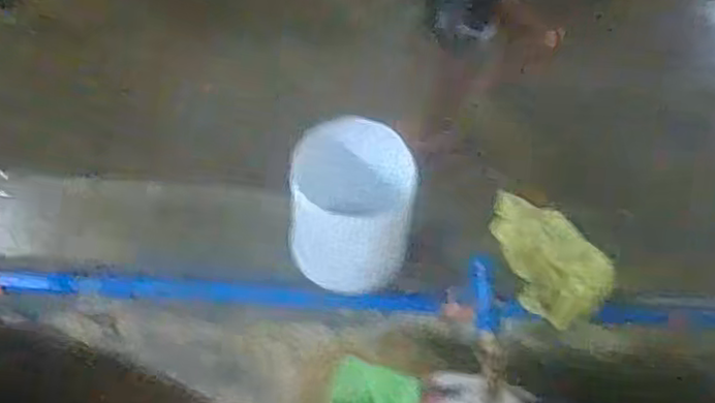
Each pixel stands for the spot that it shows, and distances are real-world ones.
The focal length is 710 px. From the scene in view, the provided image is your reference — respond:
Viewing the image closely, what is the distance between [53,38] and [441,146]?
146.4 cm

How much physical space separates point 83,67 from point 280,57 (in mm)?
732

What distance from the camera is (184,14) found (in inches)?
105.00

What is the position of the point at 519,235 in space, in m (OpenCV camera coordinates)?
(0.222, 0.046, 0.976)

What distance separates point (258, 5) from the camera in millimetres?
2749

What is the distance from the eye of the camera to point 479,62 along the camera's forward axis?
1.793 meters

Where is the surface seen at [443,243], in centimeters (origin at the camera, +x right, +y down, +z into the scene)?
(23.6, 11.4, 194.9)

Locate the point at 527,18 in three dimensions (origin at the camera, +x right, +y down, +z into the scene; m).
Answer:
(0.418, -0.451, 1.753)

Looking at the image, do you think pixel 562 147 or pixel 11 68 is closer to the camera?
pixel 562 147

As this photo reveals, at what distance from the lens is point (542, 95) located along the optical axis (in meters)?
1.833

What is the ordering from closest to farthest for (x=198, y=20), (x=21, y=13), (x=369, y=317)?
1. (x=369, y=317)
2. (x=21, y=13)
3. (x=198, y=20)

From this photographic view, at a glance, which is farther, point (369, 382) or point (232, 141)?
point (232, 141)

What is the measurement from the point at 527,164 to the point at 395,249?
3.631ft

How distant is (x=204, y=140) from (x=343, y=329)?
1.858 m

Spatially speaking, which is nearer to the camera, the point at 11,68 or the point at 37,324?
the point at 37,324

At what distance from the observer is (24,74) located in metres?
2.455

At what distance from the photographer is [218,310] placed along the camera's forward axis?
47.57 inches

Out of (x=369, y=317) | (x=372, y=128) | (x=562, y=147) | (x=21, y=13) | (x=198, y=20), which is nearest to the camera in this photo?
(x=372, y=128)

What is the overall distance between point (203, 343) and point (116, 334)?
0.154 meters

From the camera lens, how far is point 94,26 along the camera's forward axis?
2.553 meters

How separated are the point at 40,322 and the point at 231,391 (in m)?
0.340

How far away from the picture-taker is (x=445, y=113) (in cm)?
185.8

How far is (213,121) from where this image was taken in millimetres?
2805
